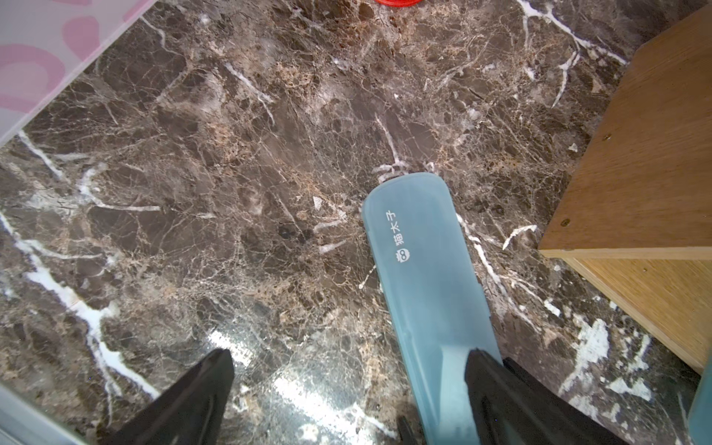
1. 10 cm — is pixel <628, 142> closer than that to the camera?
no
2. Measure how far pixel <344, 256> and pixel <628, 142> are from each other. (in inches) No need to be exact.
around 10 in
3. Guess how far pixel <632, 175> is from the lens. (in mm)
around 194 mm
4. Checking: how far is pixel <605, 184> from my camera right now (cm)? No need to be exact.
around 21 cm
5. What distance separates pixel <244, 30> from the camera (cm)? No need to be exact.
around 21 cm
